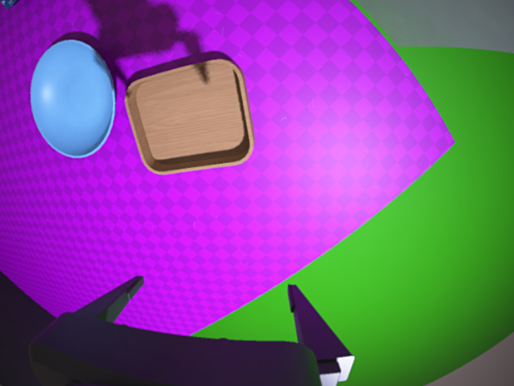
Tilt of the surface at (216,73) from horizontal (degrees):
0°
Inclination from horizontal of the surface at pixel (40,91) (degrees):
52°
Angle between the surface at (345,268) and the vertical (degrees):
90°
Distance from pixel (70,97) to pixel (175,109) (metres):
0.19 m
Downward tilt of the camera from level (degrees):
60°
